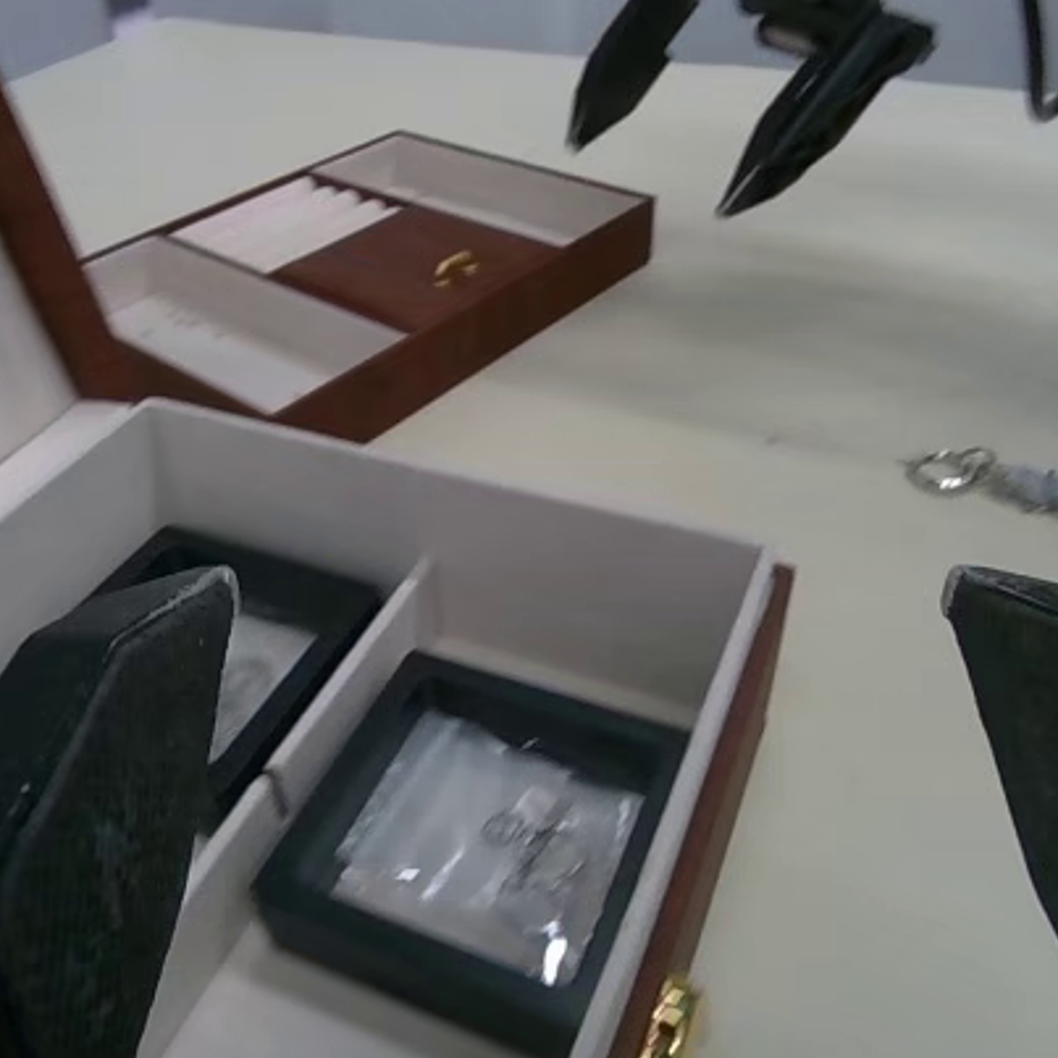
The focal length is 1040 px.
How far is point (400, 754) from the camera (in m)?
0.237
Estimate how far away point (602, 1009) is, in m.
0.142
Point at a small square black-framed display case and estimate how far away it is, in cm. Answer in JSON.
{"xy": [610, 749], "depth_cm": 22.5}
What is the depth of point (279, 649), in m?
0.265
